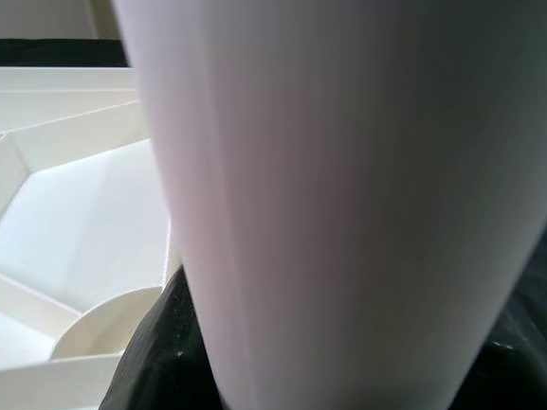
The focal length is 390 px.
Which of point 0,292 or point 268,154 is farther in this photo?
point 0,292

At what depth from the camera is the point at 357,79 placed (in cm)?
4.0

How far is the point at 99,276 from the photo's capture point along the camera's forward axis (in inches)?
8.01

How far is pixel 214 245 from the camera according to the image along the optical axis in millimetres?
54

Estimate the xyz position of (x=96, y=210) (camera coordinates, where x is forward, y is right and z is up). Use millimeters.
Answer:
(251, -116, -4)

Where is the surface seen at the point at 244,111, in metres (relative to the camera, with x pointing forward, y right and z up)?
(0.043, -0.003, 0.011)

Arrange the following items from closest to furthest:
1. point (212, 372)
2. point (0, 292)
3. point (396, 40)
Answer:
point (396, 40) < point (212, 372) < point (0, 292)

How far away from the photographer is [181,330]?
0.062 metres

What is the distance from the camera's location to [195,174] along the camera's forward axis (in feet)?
0.166

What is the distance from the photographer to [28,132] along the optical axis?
0.293 meters

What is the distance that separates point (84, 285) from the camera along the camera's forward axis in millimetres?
199

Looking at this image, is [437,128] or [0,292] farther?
[0,292]

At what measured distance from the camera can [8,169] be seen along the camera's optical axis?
10.81 inches

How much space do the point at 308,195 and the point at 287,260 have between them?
0.033 ft

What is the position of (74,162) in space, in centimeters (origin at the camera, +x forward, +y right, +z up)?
(30.0, -15.5, 3.3)

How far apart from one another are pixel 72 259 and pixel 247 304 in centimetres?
19.4

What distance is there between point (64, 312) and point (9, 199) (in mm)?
129

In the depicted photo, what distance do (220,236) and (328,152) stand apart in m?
0.020

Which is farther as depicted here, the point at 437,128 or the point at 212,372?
the point at 212,372

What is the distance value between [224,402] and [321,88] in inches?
2.07

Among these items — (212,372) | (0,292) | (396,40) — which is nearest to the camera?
(396,40)

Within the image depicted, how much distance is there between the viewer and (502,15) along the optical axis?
0.037 meters
